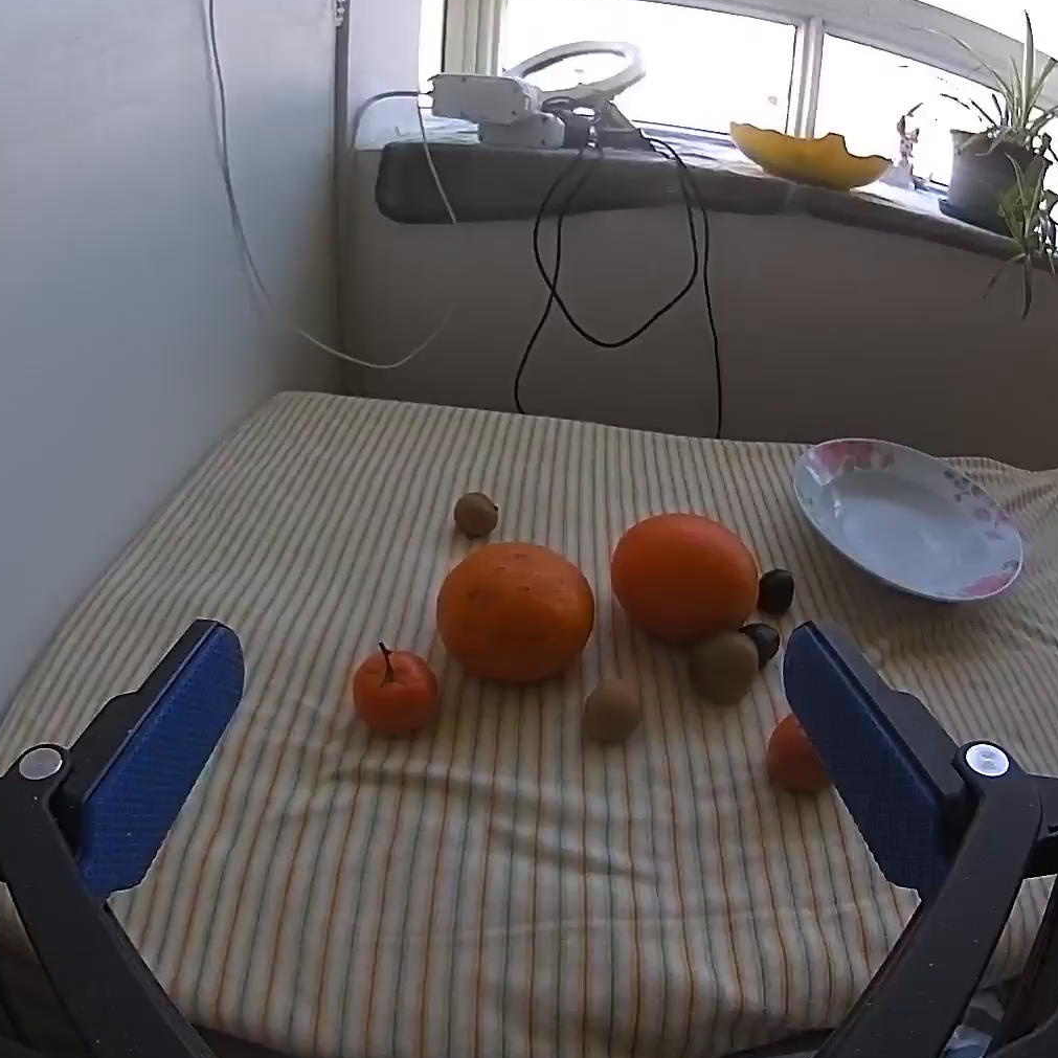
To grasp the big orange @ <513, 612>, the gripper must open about 7.0 cm.
